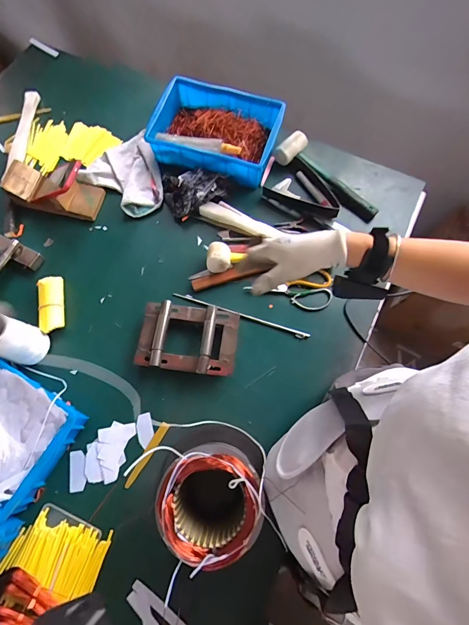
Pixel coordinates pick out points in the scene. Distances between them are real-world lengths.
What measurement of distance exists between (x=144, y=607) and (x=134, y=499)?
164mm

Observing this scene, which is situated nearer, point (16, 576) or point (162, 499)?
point (162, 499)

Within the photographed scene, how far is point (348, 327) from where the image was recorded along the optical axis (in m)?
0.719

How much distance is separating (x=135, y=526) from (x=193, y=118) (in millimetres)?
920

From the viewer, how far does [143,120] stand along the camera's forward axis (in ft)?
3.499

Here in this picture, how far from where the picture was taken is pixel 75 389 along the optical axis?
2.259ft

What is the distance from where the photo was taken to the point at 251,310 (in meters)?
0.739

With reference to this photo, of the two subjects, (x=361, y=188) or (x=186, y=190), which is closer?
(x=186, y=190)

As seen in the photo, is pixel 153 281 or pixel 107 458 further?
pixel 153 281

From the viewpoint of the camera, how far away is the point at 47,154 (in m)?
0.886

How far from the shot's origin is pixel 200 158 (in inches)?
31.81

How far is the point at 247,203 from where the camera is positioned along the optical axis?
34.06 inches

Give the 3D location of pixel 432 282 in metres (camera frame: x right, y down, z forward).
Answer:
(0.255, -0.038, 0.439)

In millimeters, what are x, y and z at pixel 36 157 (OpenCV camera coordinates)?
(-514, -403, 882)

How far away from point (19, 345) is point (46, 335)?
5.3 cm

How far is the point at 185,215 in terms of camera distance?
2.634ft

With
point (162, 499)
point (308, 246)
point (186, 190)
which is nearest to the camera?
point (308, 246)

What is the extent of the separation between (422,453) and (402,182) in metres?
0.781

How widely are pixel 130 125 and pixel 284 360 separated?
91.2 centimetres

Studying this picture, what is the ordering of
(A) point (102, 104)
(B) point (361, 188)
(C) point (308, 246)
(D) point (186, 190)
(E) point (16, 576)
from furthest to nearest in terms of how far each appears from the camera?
(A) point (102, 104)
(B) point (361, 188)
(D) point (186, 190)
(E) point (16, 576)
(C) point (308, 246)

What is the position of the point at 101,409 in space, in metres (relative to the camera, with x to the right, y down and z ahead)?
(-0.264, 0.192, 0.676)

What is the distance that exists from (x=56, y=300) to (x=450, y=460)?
2.399ft

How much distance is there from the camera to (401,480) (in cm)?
26.6
